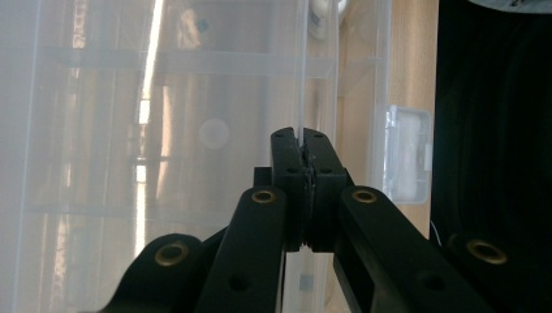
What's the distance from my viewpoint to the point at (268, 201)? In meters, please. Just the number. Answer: 0.074
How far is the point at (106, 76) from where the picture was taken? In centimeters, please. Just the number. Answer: 22.4
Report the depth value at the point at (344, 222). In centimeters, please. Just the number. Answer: 7.3
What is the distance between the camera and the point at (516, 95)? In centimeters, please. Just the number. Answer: 25.3
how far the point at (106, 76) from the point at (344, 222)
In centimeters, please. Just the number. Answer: 23.0
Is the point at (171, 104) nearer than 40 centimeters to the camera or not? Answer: yes
